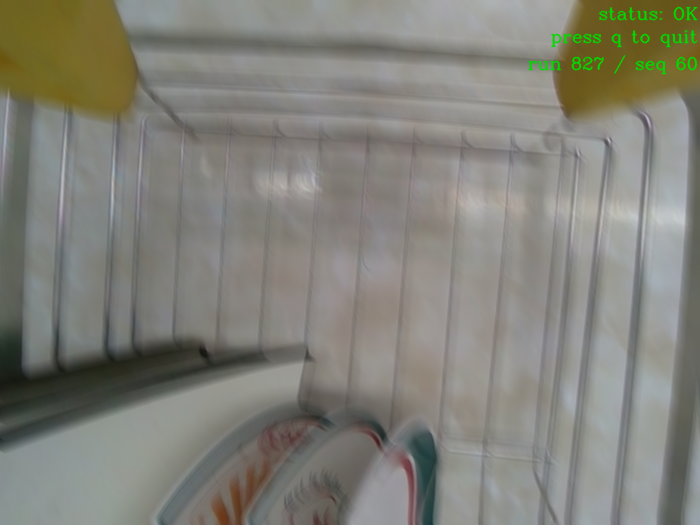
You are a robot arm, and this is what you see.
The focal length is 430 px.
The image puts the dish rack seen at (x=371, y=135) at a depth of 29.3 cm.
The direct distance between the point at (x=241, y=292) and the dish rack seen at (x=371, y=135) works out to 14.3 cm.
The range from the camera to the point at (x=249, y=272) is 30.5 cm.
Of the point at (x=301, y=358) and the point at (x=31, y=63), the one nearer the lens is the point at (x=31, y=63).
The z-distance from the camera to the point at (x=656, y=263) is 28.5 cm.
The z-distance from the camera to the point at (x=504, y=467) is 29.7 cm.
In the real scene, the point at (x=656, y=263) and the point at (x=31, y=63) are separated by 33.8 cm, point to point.
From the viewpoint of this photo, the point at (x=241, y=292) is 30.6 cm away.
